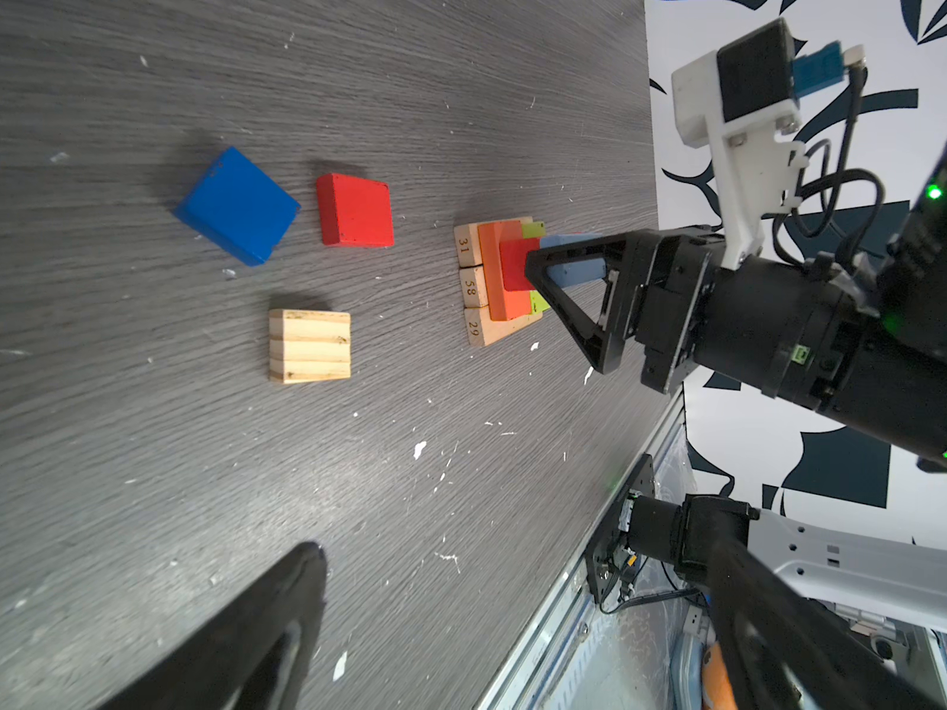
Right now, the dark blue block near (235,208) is 6 inches from the gripper tips.
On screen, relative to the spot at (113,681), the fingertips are higher.
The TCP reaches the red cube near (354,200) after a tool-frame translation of 3 inches left, 2 inches up and 5 inches forward.
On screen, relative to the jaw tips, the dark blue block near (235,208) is higher.
